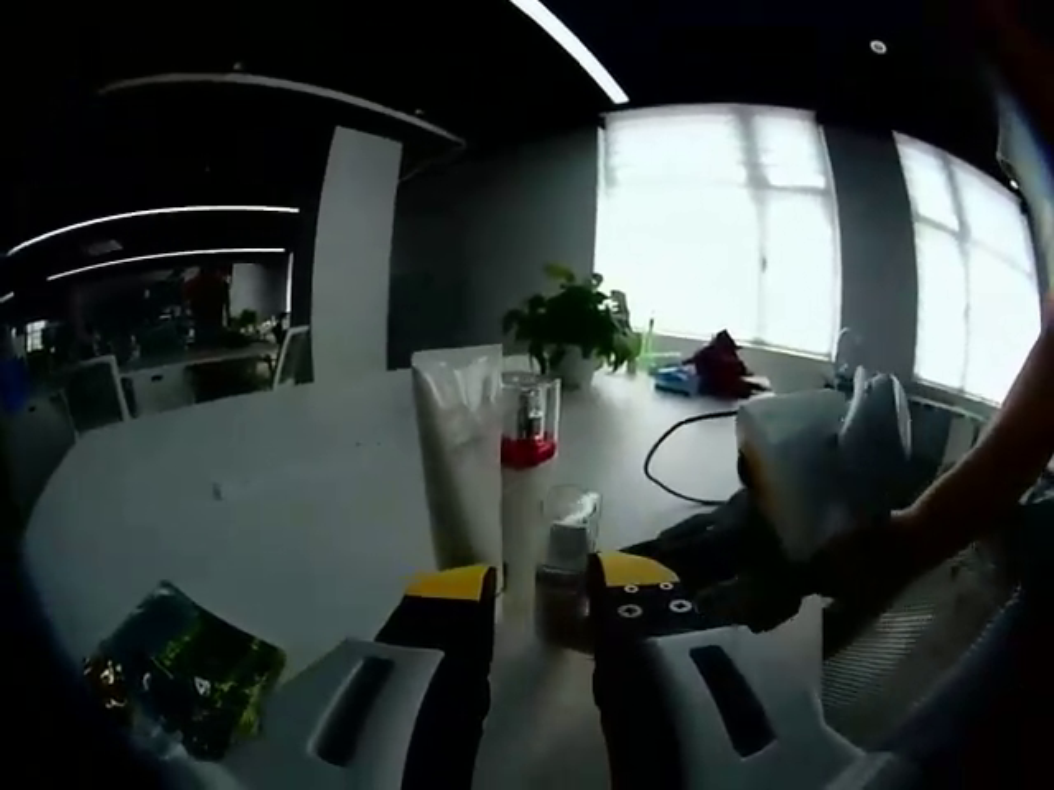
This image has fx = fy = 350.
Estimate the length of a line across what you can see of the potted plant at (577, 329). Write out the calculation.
Physical span ≈ 30.7 cm
Opposite edges: (541, 293), (616, 367)
Span in the image = √((616 - 541)² + (367 - 293)²) = 105 px
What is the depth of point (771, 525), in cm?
10.8
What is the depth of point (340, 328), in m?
2.418
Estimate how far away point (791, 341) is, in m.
1.786
